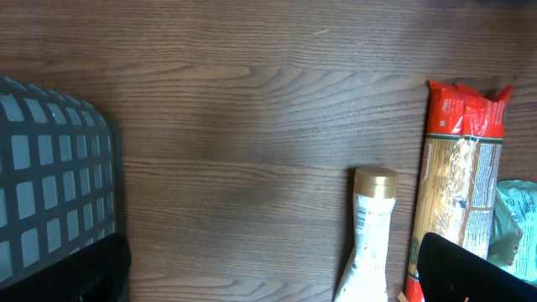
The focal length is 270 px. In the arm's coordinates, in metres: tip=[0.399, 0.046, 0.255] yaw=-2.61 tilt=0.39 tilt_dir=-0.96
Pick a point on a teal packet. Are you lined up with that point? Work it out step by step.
Teal packet: at (513, 237)
Spot straight below the gripper: (275, 164)
Offset right in the picture ≈ 0.287 m
Offset up in the picture ≈ -0.080 m
Picture right, in the arm's axes = (cos(yaw), sin(yaw)) = (cos(-2.61), sin(-2.61)) = (-0.862, -0.507)
Picture up, in the arm's axes = (-sin(yaw), cos(yaw)) = (0.507, -0.862)
Move = offset right × picture right + offset up × picture up = 0.287 × (-0.862, -0.507) + (-0.080) × (0.507, -0.862) = (-0.288, -0.077) m
New position = tip + move = (0.399, 0.046) + (-0.288, -0.077) = (0.111, -0.031) m
Distance to move = √((-0.288)² + (-0.077)²) = 0.298 m
Lined up (within 0.02 m)? 0.298 ≥ 0.02, so no
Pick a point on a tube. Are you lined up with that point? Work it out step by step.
Tube: at (362, 283)
Spot straight below the gripper: (275, 164)
Offset right in the picture ≈ 0.105 m
Offset up in the picture ≈ -0.136 m
Picture right, in the arm's axes = (cos(yaw), sin(yaw)) = (cos(-2.61), sin(-2.61)) = (-0.862, -0.507)
Picture up, in the arm's axes = (-sin(yaw), cos(yaw)) = (0.507, -0.862)
Move = offset right × picture right + offset up × picture up = 0.105 × (-0.862, -0.507) + (-0.136) × (0.507, -0.862) = (-0.159, 0.064) m
New position = tip + move = (0.399, 0.046) + (-0.159, 0.064) = (0.240, 0.110) m
Distance to move = √((-0.159)² + 0.064²) = 0.171 m
Lined up (within 0.02 m)? 0.171 ≥ 0.02, so no
